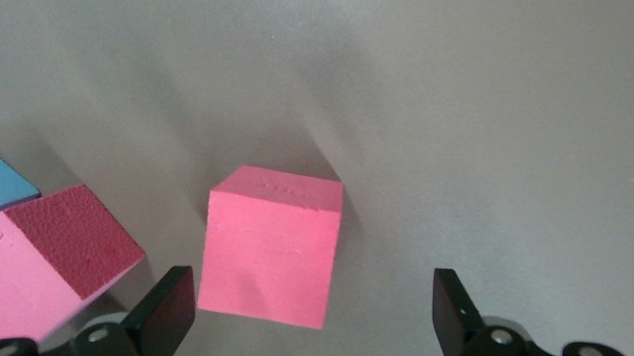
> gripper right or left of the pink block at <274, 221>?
right
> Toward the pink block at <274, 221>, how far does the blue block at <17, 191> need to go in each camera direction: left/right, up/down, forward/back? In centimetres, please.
16.5 centimeters right, then 0.6 centimeters down, then 5.7 centimeters back
